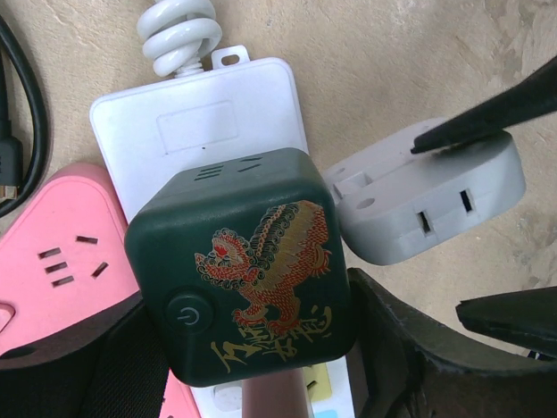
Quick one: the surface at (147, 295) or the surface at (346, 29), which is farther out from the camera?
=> surface at (346, 29)
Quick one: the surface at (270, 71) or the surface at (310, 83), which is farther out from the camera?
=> surface at (310, 83)
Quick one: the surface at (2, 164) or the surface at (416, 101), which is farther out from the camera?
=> surface at (416, 101)
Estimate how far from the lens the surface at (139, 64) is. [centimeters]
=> 16.6
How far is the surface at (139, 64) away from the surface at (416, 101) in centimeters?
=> 13.0
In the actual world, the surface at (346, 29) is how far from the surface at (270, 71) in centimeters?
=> 5.5
